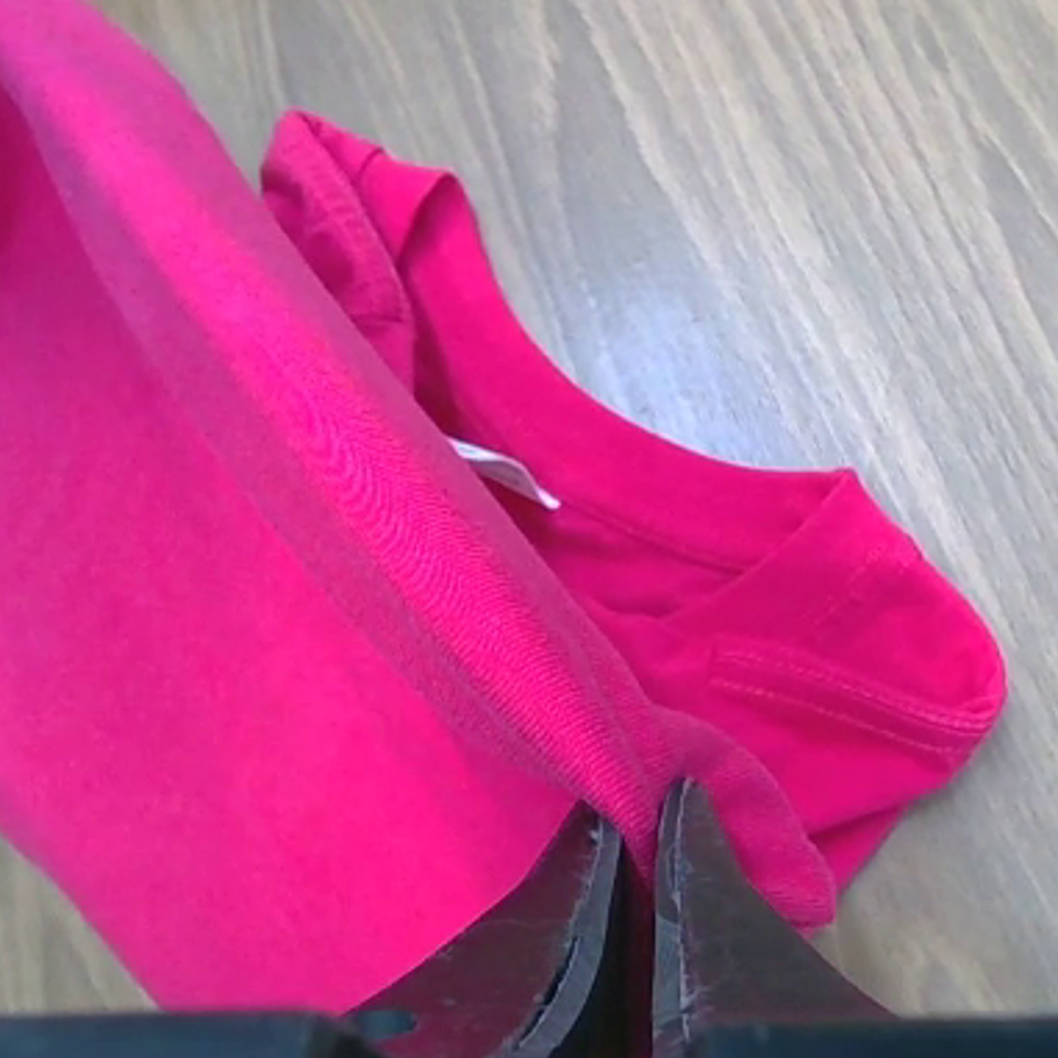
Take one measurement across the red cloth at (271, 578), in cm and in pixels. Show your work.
Physical size ≈ 19.3 cm
Endpoints: (52, 877), (490, 282)
Size in the image = sqrt((490 - 52)^2 + (877 - 282)^2) = 739 px
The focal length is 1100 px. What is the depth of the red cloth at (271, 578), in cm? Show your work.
Depth = focal length * physical size / size in the image = 1100 * 19.3 / 739 = 28.7 cm
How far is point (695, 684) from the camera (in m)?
0.26
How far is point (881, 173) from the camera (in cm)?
29.2
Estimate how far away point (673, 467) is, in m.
0.28
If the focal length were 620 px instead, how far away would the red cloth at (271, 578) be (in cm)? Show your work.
Depth = focal length * physical size / size in the image = 620 * 19.3 / 739 = 16.2 cm
